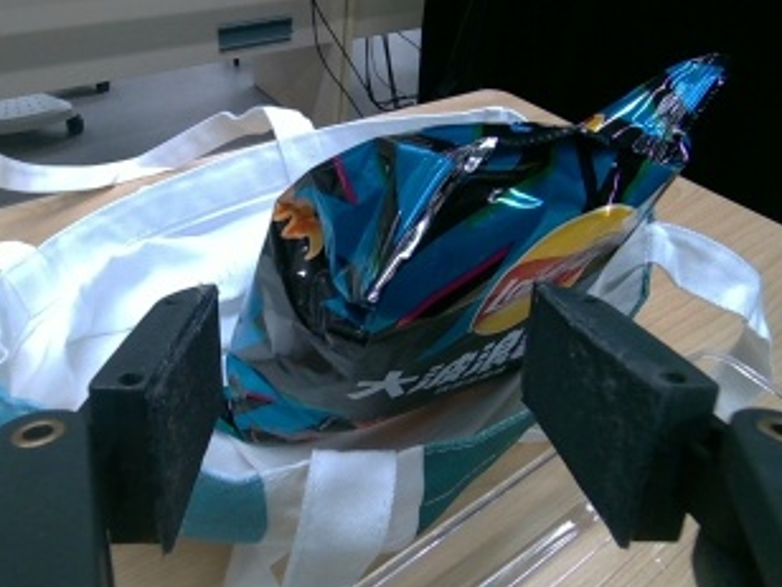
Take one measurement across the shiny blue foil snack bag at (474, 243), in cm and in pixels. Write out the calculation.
True size ≈ 16.4 cm
Endpoints: (233, 333), (681, 167)
Size in the image = √((681 − 233)² + (333 − 167)²) = 478 px
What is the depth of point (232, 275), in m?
0.322
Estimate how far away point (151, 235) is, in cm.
32.0
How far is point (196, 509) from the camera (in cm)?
15.4
